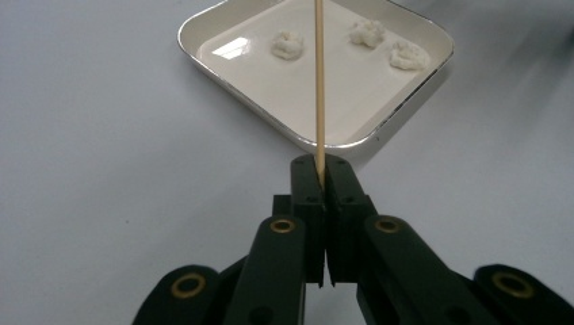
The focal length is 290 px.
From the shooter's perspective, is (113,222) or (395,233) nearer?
(395,233)

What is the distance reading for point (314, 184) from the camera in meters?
0.085

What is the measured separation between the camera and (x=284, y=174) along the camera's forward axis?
0.159m

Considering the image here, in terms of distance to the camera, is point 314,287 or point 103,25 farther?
point 103,25

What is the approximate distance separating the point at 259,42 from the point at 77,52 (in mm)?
129

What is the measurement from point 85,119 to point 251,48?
0.386ft

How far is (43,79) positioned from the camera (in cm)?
19.0

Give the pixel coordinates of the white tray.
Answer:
(205, 61)

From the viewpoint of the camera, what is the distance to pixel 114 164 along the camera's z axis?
0.515 ft

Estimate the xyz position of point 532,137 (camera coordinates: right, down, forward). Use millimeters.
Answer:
(153, -15, 180)

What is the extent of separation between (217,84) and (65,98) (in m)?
0.094

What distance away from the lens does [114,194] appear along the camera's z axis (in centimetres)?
14.7

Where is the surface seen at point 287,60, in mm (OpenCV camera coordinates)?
(1, -72, 208)

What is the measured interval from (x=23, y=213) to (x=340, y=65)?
20.1cm

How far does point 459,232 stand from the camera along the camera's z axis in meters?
0.144

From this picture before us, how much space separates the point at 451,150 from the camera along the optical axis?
17.2 cm

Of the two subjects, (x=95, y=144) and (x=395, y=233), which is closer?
(x=395, y=233)

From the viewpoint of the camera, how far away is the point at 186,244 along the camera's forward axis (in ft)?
0.444
